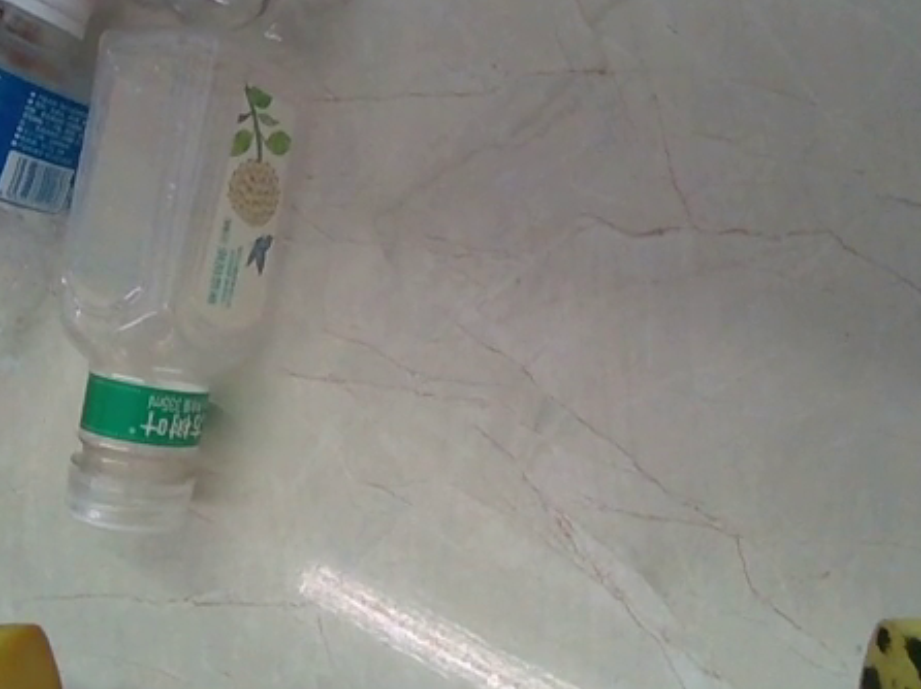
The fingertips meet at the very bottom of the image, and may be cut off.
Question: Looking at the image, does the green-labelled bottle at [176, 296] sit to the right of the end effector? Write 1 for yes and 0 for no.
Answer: 0

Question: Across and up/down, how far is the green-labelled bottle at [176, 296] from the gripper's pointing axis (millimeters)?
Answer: 85 millimeters to the left and 20 millimeters down

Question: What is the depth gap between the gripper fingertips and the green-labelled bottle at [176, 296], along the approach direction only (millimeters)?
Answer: 165 millimeters

